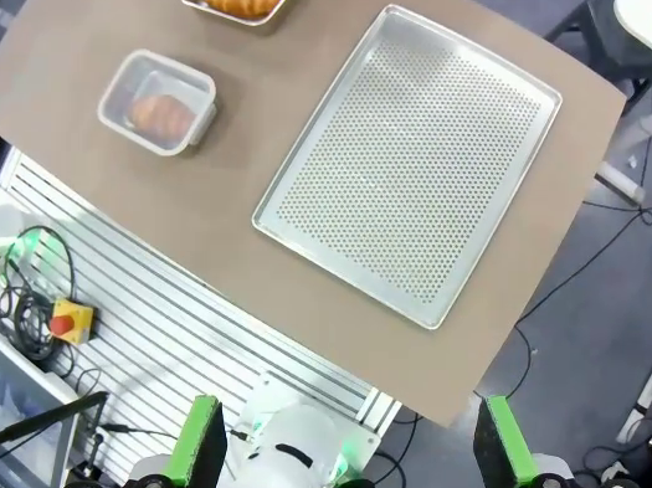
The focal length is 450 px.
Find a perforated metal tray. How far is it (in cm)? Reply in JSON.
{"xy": [411, 158], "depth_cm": 62.4}
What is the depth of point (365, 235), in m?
0.631
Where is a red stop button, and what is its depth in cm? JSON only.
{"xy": [61, 324], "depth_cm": 72.9}
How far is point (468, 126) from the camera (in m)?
0.616
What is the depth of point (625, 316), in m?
1.428
